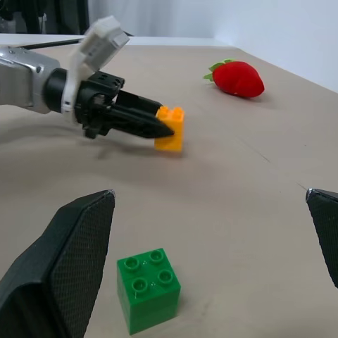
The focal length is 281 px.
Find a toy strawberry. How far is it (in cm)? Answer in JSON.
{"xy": [239, 78], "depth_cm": 49.5}
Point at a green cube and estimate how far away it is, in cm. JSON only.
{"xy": [147, 288], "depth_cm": 15.3}
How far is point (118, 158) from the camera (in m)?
0.311
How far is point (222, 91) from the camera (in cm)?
53.0
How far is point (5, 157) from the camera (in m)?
0.288
